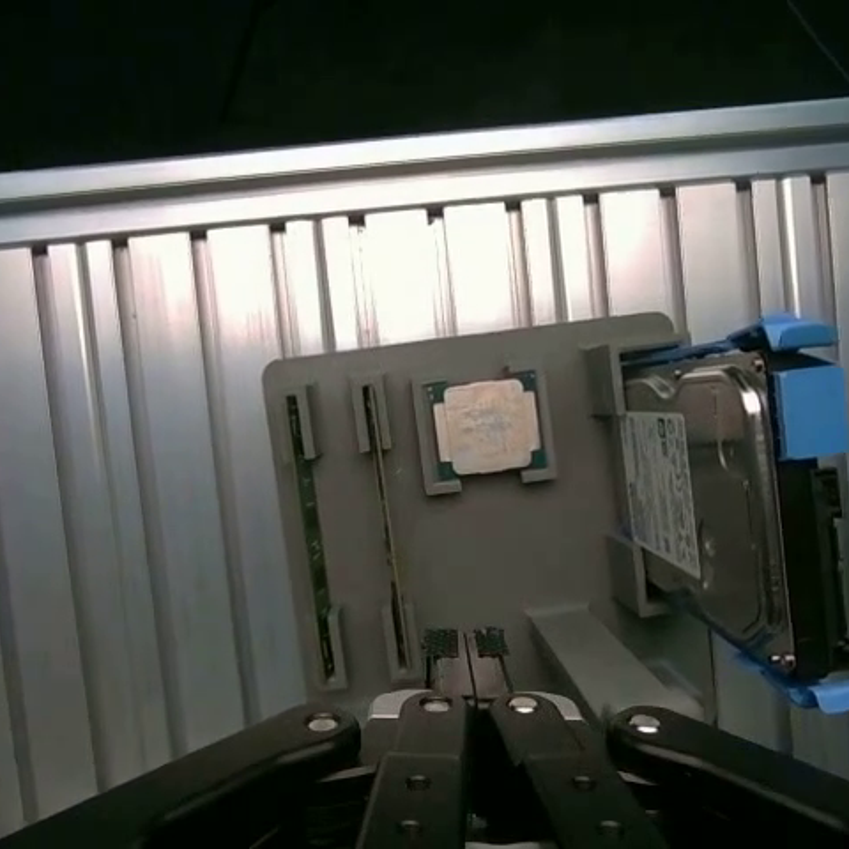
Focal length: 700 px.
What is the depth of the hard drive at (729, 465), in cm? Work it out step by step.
Real span ≈ 10.0 cm
Endpoints: (718, 354), (749, 655)
Apparent span = √((749 − 718)² + (655 − 354)²) = 303 px
Distance = focal length × real span ÷ apparent span = 700 × 10.0 ÷ 303 = 23.1 cm
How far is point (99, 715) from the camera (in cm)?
35.5
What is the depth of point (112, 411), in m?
0.352
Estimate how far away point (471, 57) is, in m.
1.119
